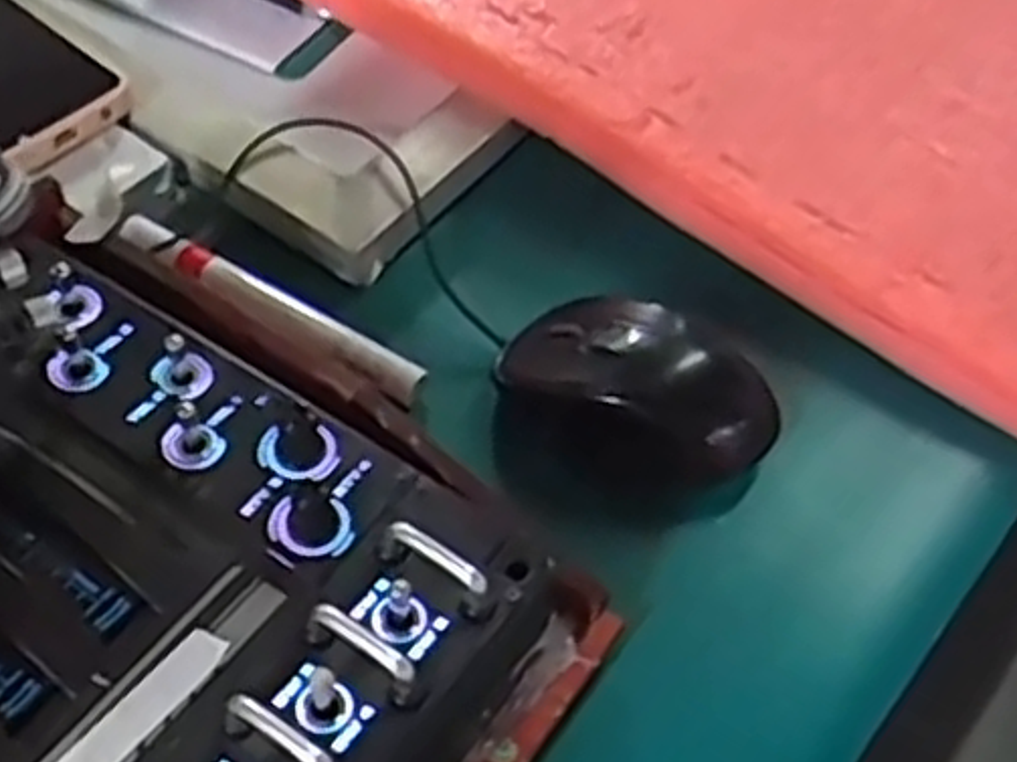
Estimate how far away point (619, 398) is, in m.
0.427
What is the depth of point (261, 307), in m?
0.467
